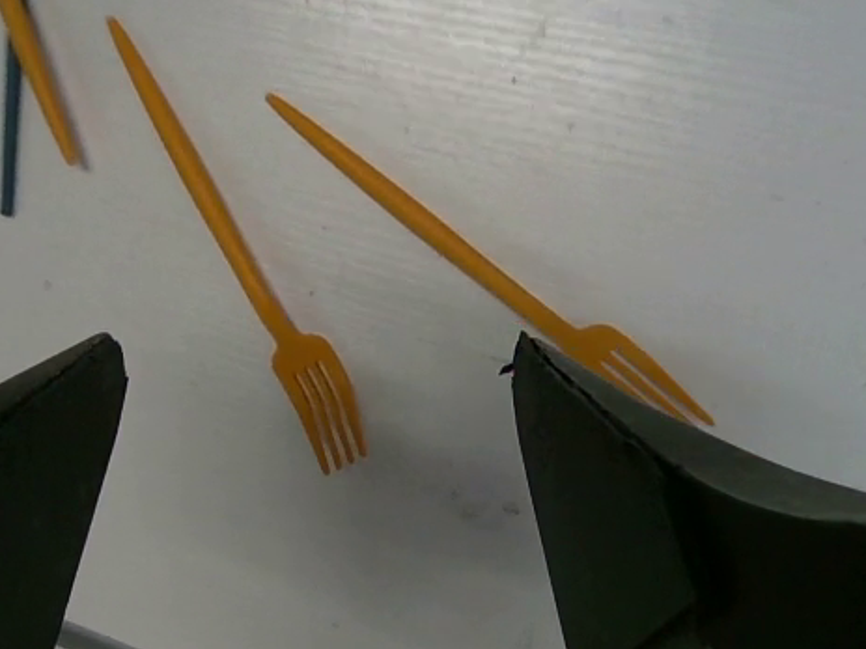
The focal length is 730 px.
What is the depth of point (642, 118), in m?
0.230
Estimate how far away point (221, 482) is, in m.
0.274
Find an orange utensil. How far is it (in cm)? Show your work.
Pixel: (598, 345)
Edges: (323, 156), (710, 423)
Size in pixels = √((710 - 323)² + (423 - 156)²) = 470 px
Actual size ≈ 15.1 cm
Depth = focal length · actual size / size in pixels = 730 · 15.1 / 470 = 23.5 cm
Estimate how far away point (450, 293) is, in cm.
24.9
